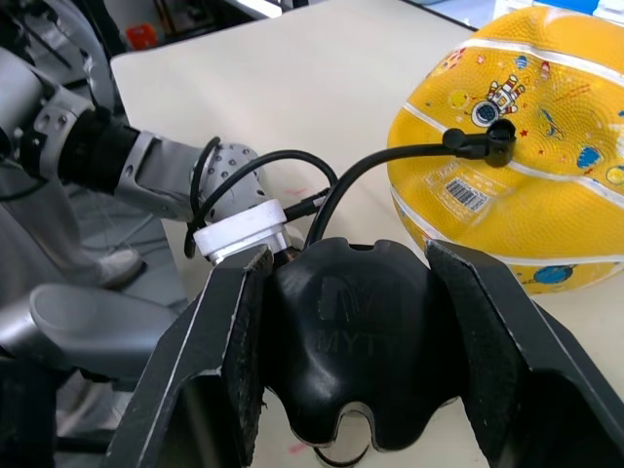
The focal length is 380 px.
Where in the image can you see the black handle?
(499,143)

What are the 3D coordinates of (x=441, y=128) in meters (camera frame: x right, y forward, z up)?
(0.087, 0.261, 0.070)

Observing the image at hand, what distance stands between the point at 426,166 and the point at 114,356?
373 mm

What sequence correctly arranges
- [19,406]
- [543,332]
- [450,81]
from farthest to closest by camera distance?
[19,406] > [450,81] > [543,332]

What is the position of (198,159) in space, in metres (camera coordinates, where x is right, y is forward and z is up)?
(-0.088, 0.289, 0.054)

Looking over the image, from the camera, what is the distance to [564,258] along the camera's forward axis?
20.7cm

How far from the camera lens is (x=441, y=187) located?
0.254 m

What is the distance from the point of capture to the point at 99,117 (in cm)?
28.5

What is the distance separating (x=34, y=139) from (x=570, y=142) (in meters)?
0.337

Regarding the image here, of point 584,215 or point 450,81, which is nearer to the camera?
point 584,215

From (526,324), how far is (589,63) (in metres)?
0.186

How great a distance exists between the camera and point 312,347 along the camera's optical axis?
0.073 m

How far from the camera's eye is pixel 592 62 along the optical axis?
0.185m

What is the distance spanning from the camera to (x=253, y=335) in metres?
0.077

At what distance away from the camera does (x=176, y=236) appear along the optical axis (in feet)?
1.168

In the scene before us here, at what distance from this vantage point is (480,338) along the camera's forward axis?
7.0cm

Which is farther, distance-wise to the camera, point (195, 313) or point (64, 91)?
point (64, 91)
